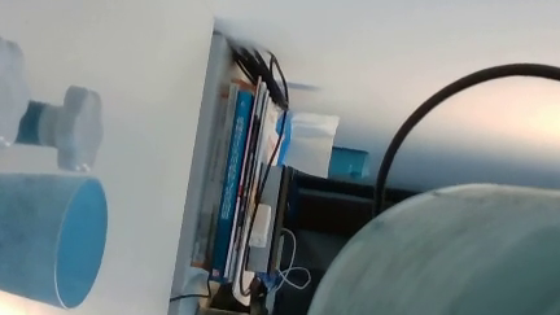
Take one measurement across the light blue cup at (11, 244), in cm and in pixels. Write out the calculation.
True size ≈ 4.8 cm
Opposite edges: (6, 291), (19, 175)
Size in the image = √((19 − 6)² + (291 − 175)²) = 117 px
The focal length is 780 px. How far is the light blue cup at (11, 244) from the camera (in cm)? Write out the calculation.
Depth = focal length × true size ÷ size in the image = 780 × 4.8 ÷ 117 = 32.0 cm
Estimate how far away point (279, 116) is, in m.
0.677
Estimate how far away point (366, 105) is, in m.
0.742
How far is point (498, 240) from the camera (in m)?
0.094
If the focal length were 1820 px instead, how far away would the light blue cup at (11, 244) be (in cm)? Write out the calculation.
Depth = focal length × true size ÷ size in the image = 1820 × 4.8 ÷ 117 = 74.7 cm
